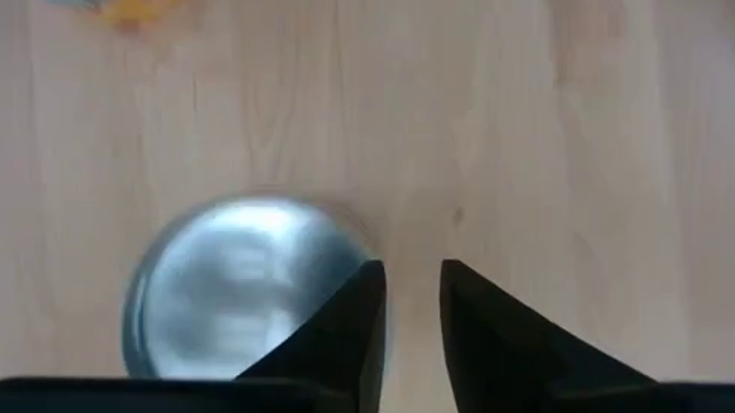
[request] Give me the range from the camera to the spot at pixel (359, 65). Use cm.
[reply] 21.9 cm
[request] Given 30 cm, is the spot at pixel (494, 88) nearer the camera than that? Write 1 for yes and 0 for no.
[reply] 1
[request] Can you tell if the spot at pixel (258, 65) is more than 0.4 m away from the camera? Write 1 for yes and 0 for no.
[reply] 0
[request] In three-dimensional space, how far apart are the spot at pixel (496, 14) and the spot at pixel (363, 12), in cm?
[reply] 6.0 cm
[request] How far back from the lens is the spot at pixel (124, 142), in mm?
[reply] 220 mm
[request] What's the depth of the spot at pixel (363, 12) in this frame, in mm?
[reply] 219 mm
